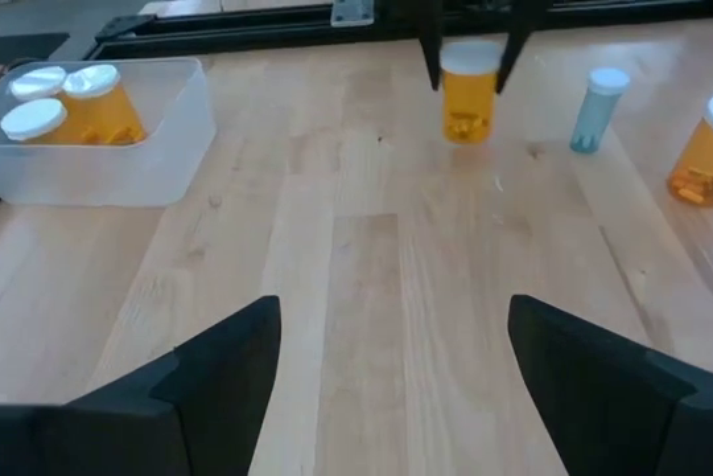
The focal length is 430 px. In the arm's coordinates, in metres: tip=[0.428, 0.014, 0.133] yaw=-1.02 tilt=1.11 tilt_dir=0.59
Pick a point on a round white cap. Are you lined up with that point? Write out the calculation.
Round white cap: at (36, 85)
Going straight down, the gripper lands at: (402, 473)
Error right in the image ≈ -0.288 m
Error up in the image ≈ 0.282 m
Image right, in the arm's axes = (cos(yaw), sin(yaw)) = (cos(-1.02), sin(-1.02)) = (0.523, -0.852)
Image up, in the arm's axes = (-sin(yaw), cos(yaw)) = (0.852, 0.523)
Move = error right * image right + error up * image up = -0.288 * (0.523, -0.852) + 0.282 * (0.852, 0.523) = (0.090, 0.393) m
New position = tip + move = (0.428, 0.014) + (0.090, 0.393) = (0.518, 0.407) m
Length of the move = sqrt(0.090^2 + 0.393^2) = 0.403 m
Lined up (within 0.02 m)? 0.403 >= 0.02, so no
